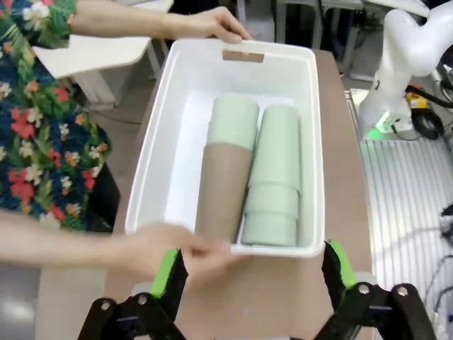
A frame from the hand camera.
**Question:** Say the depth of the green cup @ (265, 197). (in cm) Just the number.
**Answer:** 36.5

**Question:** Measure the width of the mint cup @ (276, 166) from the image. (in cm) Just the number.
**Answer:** 7.0

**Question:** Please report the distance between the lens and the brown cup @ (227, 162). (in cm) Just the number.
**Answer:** 39.5

